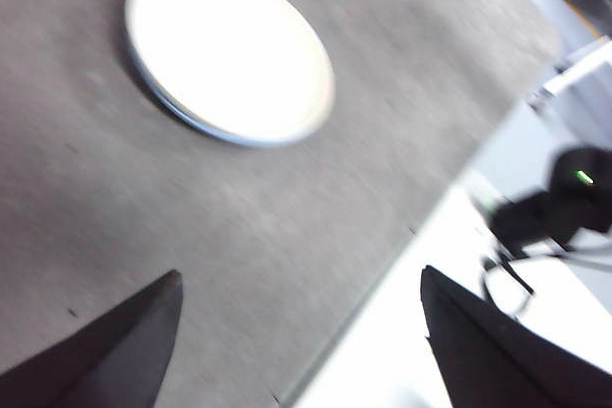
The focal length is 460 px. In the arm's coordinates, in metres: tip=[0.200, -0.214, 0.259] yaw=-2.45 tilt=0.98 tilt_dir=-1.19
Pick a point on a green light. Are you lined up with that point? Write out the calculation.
Green light: pixel (584, 177)
Where the gripper would land if lowered straight down: (155, 386)
Gap right in the image: about 0.333 m
Gap up in the image: about 0.177 m
Image right, in the arm's axes = (cos(yaw), sin(yaw)) = (cos(-2.45), sin(-2.45)) = (-0.770, -0.638)
Image up, in the arm's axes = (-sin(yaw), cos(yaw)) = (0.638, -0.770)
Move = gap right * image right + gap up * image up = 0.333 * (-0.770, -0.638) + 0.177 * (0.638, -0.770) = (-0.143, -0.349) m
New position = tip + move = (0.200, -0.214) + (-0.143, -0.349) = (0.057, -0.563) m
Length of the move = sqrt((-0.143)^2 + (-0.349)^2) = 0.377 m
Lined up (within 0.02 m)? 0.377 >= 0.02, so no
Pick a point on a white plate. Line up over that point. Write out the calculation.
White plate: pixel (229, 49)
Where the gripper would land if lowered straight down: (155, 386)
Gap right in the image: about 0.018 m
Gap up in the image: about 0.306 m
Image right, in the arm's axes = (cos(yaw), sin(yaw)) = (cos(-2.45), sin(-2.45)) = (-0.770, -0.638)
Image up, in the arm's axes = (-sin(yaw), cos(yaw)) = (0.638, -0.770)
Move = gap right * image right + gap up * image up = 0.018 * (-0.770, -0.638) + 0.306 * (0.638, -0.770) = (0.181, -0.247) m
New position = tip + move = (0.200, -0.214) + (0.181, -0.247) = (0.381, -0.461) m
Length of the move = sqrt(0.181^2 + (-0.247)^2) = 0.306 m
Already lined up (within 0.02 m)? 0.306 >= 0.02, so no
